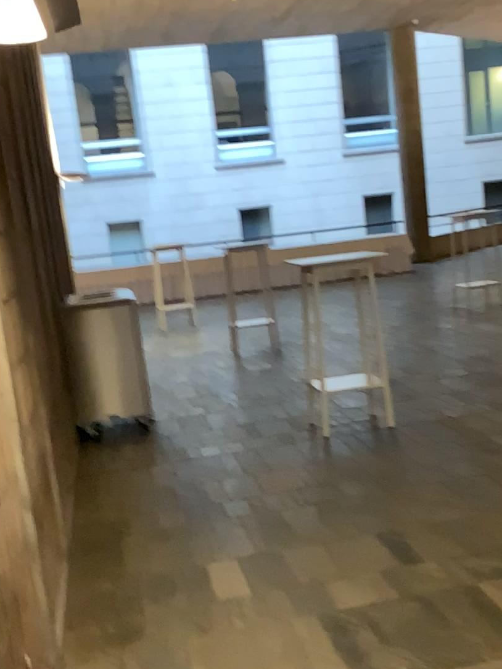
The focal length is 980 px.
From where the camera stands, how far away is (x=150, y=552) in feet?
15.2

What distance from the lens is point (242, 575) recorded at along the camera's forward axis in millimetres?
4224

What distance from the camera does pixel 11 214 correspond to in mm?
4437

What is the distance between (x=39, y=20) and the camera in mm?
2666

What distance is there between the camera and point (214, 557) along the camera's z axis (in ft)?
14.7

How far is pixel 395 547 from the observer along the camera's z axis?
4.31m

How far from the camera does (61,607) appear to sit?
3.98 meters

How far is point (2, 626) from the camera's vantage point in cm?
241

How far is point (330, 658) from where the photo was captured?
3361mm
